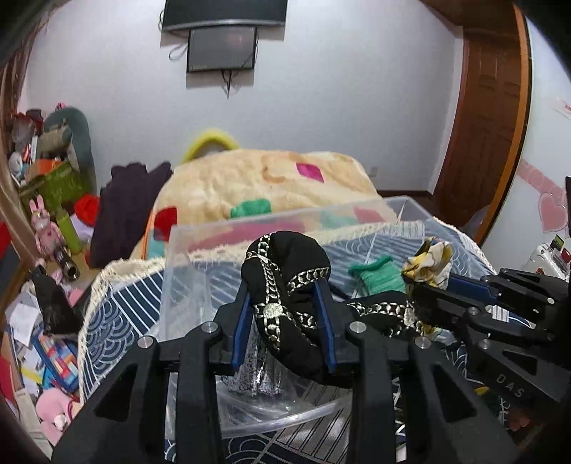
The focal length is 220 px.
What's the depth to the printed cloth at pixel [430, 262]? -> 11.4cm
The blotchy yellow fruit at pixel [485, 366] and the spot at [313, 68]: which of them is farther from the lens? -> blotchy yellow fruit not found
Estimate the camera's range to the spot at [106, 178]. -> 116.7cm
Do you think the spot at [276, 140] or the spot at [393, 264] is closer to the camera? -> the spot at [393, 264]
